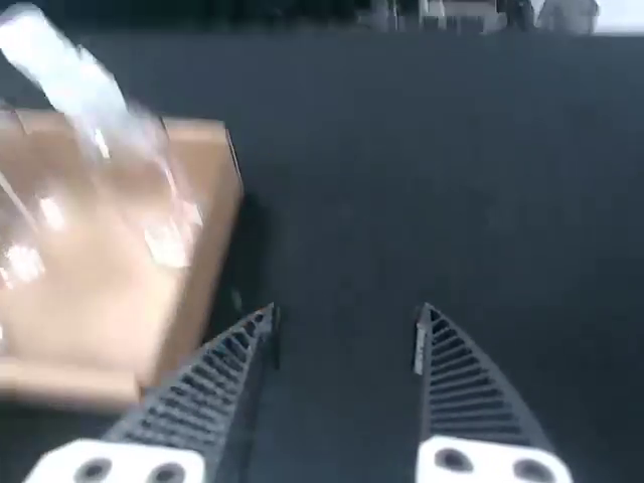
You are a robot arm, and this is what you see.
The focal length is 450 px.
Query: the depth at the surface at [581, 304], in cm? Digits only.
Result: 25.5
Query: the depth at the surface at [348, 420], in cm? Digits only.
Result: 23.3
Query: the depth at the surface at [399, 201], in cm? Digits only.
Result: 29.8
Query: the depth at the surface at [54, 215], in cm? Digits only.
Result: 29.9
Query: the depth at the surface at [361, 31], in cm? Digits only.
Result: 38.8
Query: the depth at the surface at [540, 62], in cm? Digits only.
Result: 35.5
